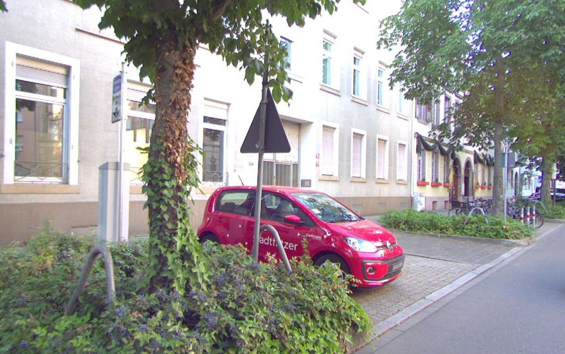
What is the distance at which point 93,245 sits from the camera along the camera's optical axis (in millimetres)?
5417

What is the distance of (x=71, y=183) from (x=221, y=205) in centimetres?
359

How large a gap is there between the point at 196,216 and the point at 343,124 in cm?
1437

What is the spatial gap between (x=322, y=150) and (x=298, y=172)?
4.18ft

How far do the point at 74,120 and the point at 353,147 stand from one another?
1214 centimetres

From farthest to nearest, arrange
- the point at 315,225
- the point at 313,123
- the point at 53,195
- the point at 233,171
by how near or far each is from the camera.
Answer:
the point at 313,123
the point at 233,171
the point at 53,195
the point at 315,225

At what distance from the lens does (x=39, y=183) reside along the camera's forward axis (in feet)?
24.8

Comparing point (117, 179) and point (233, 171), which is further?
point (117, 179)

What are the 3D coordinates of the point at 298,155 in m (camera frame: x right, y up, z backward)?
(0.60, 0.80, -15.67)

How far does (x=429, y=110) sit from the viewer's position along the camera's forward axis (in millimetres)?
25201

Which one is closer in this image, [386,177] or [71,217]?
[71,217]

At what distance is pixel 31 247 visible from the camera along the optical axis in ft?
15.6

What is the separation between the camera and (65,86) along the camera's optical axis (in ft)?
26.8

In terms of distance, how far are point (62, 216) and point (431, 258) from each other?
7.87 m

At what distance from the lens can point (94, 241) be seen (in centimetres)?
557

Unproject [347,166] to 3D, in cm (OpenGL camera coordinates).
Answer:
(277, 43, -1737)

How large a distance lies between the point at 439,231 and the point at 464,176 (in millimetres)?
20493

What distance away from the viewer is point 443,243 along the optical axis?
1120 centimetres

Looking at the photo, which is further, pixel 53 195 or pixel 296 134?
pixel 296 134

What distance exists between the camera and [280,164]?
1652cm

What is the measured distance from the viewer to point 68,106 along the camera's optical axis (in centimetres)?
819

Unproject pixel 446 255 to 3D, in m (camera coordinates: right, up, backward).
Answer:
(3.60, -1.68, -9.13)

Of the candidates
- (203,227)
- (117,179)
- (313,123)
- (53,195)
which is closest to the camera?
(203,227)
